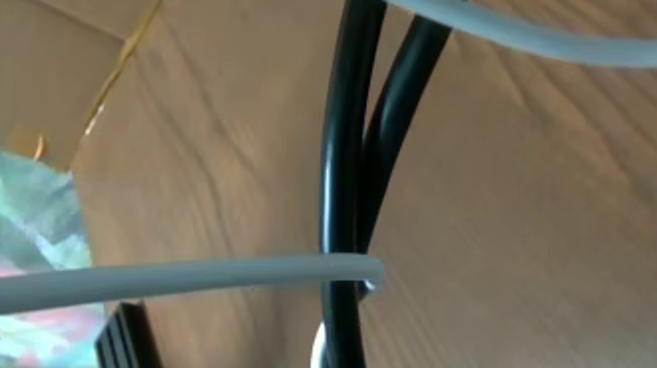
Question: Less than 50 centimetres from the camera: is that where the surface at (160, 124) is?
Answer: No

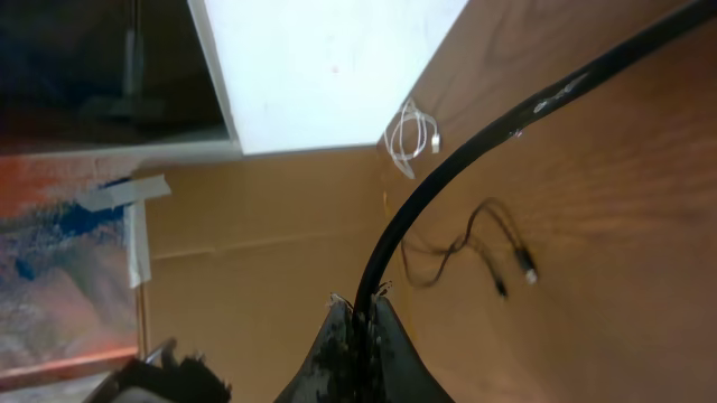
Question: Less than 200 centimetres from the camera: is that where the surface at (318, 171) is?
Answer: Yes

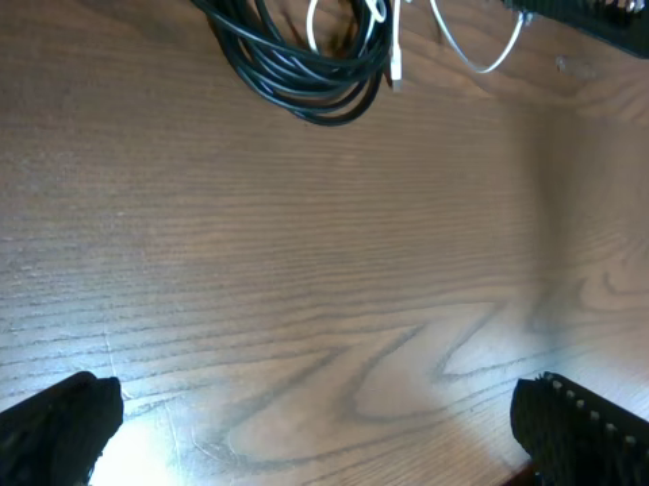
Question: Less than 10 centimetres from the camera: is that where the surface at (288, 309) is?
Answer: No

